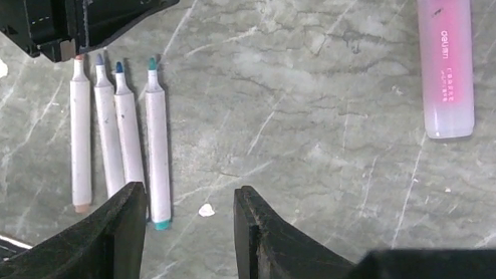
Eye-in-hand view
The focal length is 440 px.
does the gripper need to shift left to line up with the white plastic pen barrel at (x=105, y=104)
Yes
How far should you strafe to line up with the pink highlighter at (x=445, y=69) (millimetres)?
Right 126 mm
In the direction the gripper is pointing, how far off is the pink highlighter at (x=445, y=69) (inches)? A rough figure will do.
Roughly 3 in
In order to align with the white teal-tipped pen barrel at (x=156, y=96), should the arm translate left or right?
Left
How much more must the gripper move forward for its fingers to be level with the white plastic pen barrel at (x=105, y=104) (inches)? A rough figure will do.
Roughly 5 in
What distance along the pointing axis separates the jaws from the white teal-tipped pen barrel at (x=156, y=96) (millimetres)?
Roughly 114 mm
